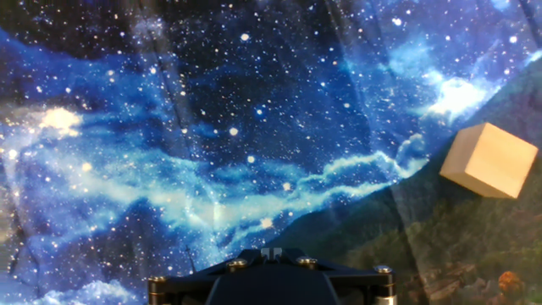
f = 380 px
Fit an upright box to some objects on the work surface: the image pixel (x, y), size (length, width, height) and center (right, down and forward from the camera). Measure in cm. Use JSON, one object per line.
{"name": "wooden cube", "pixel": [485, 159], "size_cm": [6.8, 6.4, 5.9], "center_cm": [23.6, 1.2, 42.8]}

